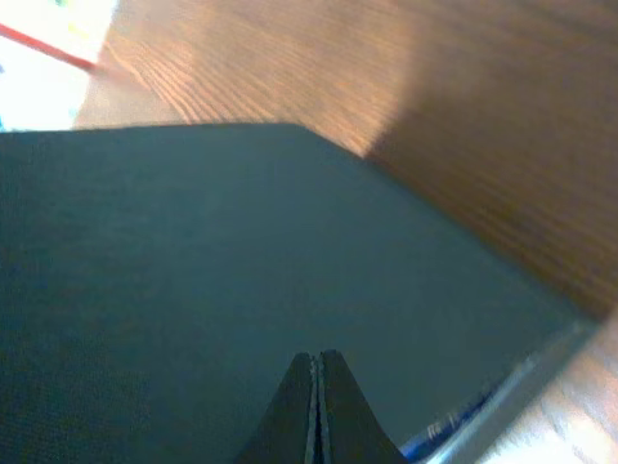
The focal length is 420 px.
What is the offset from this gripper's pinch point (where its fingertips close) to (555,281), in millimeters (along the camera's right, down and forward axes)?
(139, -6, 140)

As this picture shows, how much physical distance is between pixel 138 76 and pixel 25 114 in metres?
0.352

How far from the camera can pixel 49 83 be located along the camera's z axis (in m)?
0.844

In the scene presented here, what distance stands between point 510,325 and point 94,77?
888mm

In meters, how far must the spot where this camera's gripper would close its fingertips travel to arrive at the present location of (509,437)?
0.204

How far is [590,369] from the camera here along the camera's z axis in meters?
0.218

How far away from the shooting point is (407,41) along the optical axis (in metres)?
0.326

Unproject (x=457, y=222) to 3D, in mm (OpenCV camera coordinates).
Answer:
(100, -7, 279)

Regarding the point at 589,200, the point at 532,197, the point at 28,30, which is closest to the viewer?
the point at 589,200

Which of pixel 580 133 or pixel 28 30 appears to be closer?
pixel 580 133

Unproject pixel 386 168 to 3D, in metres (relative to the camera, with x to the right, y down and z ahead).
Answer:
(0.060, -0.049, 0.323)

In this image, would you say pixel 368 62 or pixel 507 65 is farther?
pixel 368 62

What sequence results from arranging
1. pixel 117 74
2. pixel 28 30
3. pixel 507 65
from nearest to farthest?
pixel 507 65 → pixel 117 74 → pixel 28 30

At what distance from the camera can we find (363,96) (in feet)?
1.145

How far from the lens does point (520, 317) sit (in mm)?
185

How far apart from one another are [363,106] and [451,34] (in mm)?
84

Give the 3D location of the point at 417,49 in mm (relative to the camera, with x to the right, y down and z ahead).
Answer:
(84, -140, 319)

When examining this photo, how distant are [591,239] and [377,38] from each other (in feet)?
0.745

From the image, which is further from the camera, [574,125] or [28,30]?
[28,30]

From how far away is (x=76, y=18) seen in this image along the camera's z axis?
814mm

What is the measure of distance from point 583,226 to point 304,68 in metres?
0.280

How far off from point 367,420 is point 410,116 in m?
0.284

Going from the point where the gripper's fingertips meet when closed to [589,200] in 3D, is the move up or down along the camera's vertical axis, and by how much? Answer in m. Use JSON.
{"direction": "up", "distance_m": 0.052}

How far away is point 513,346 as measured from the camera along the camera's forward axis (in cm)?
16.7

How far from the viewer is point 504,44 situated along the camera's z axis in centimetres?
27.4

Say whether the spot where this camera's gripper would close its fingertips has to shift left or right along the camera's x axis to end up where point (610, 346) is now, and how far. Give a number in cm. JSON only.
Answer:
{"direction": "right", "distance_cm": 15.6}

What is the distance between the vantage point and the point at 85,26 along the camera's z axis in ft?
2.715
